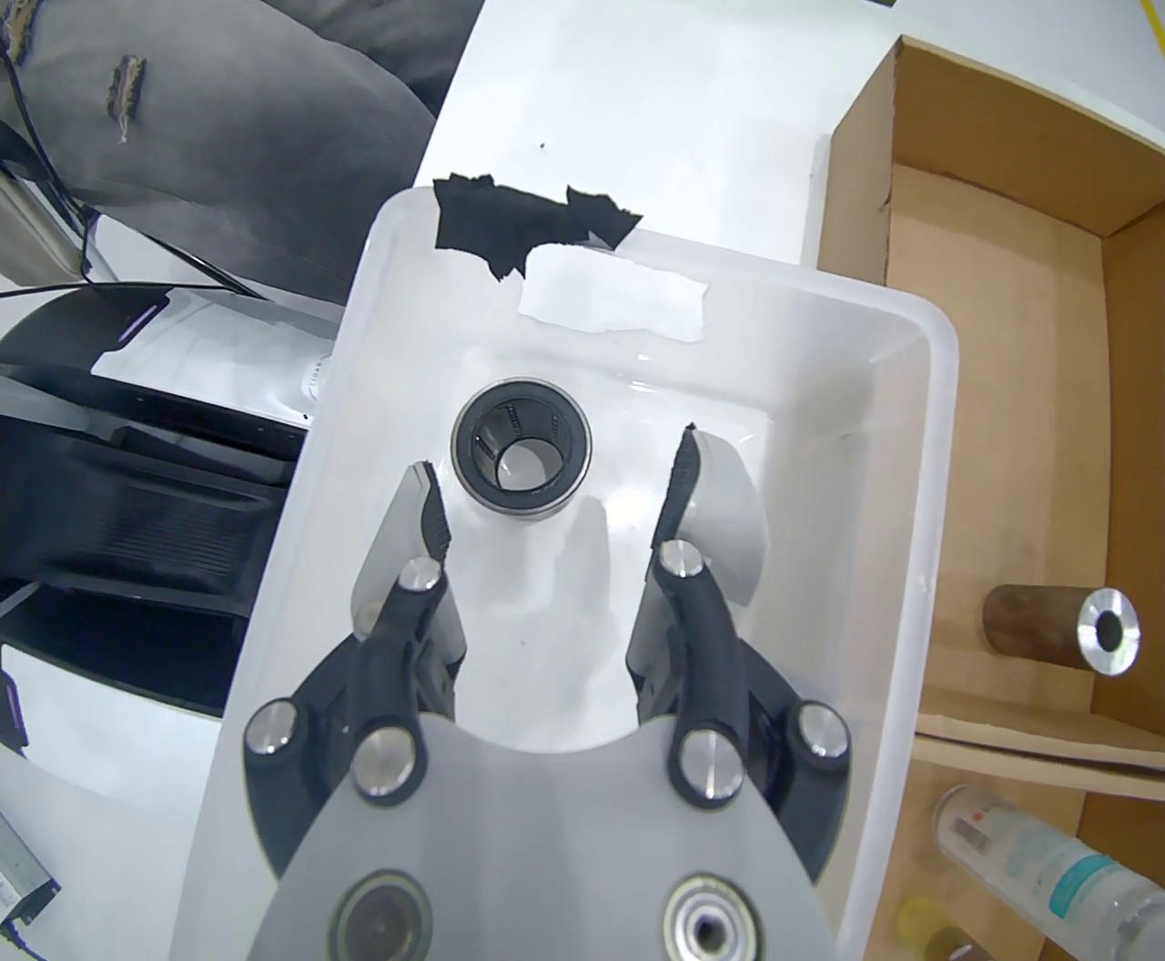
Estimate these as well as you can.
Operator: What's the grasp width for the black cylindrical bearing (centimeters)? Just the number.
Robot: 5.0
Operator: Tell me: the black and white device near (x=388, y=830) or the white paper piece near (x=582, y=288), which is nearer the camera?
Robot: black and white device
